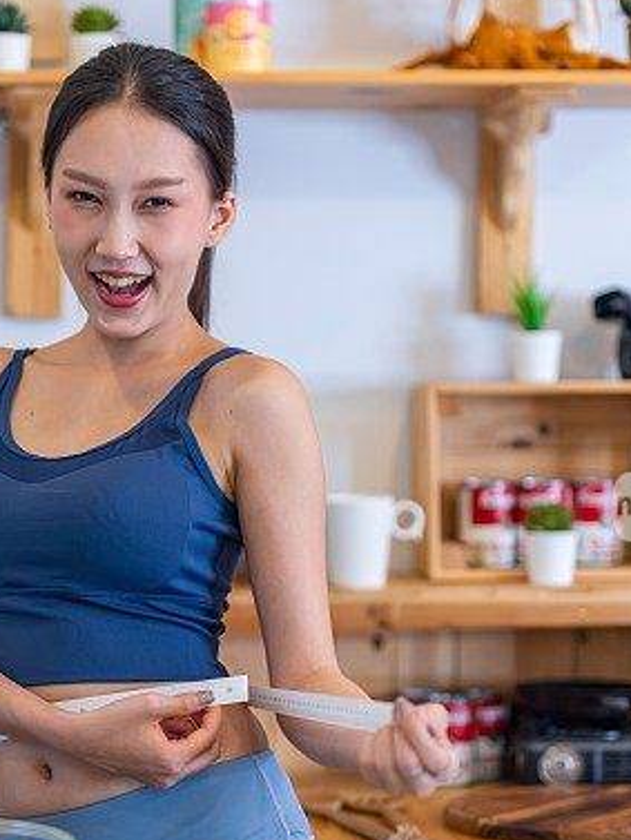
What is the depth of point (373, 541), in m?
3.03
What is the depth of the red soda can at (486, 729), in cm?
313.9
